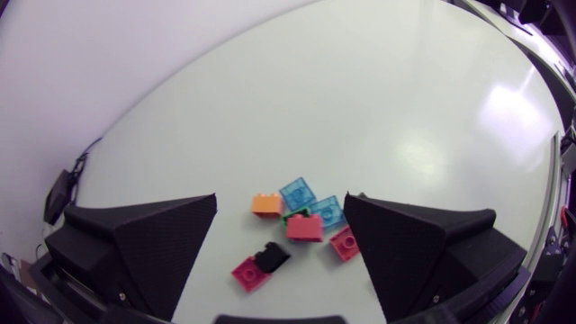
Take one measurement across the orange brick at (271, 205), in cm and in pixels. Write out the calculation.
True size: about 3.7 cm
Opposite edges: (250, 205), (283, 205)
Size in the image = 283 - 250 = 33 px
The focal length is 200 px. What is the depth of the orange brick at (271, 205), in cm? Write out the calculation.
Distance = focal length * true size / size in the image = 200 * 3.7 / 33 = 22.4 cm
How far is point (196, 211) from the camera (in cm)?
8.3
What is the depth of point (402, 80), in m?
0.305
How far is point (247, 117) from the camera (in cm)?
34.6
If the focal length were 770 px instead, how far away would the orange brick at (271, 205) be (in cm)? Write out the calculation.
Distance = focal length * true size / size in the image = 770 * 3.7 / 33 = 86.3 cm
